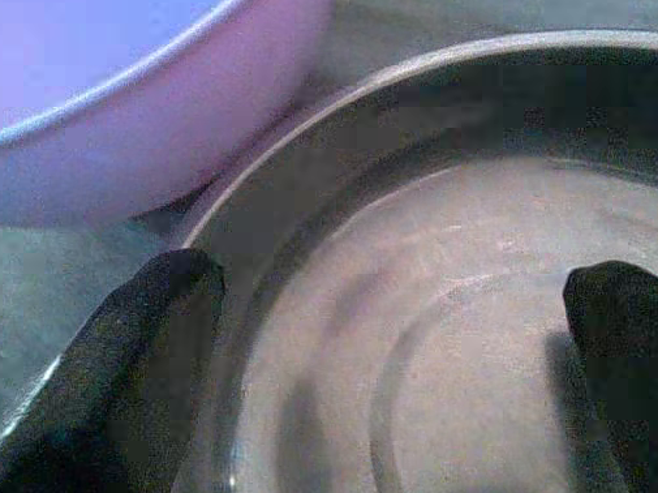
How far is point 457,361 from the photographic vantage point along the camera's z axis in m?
0.112

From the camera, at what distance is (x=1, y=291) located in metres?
0.146

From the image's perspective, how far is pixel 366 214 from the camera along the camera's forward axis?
0.131m

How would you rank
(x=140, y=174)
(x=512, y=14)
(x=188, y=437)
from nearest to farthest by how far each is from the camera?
(x=188, y=437) → (x=140, y=174) → (x=512, y=14)

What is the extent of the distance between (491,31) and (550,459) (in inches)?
4.59

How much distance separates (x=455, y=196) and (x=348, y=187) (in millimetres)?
26

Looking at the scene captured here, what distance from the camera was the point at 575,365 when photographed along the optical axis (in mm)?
107

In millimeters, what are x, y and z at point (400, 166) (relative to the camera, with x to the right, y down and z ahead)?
(17, -20, 129)

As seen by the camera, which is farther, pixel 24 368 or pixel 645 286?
pixel 24 368

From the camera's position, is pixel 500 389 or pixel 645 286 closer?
pixel 645 286

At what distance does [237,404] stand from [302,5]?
0.084 metres

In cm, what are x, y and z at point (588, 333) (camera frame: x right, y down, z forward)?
(4.4, 1.5, 8.8)

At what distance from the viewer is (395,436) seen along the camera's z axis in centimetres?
10.9

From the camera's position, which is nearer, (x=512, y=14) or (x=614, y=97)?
(x=614, y=97)

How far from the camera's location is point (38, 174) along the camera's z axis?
0.089 metres

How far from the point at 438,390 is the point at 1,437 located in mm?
80

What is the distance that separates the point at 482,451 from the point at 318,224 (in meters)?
0.062

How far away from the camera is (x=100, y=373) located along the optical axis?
6.1cm

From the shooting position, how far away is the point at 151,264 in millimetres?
90

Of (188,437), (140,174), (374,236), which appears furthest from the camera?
(374,236)

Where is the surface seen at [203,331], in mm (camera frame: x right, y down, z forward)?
(-21, 14, 87)

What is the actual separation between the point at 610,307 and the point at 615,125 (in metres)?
0.054

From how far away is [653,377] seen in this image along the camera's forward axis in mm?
71
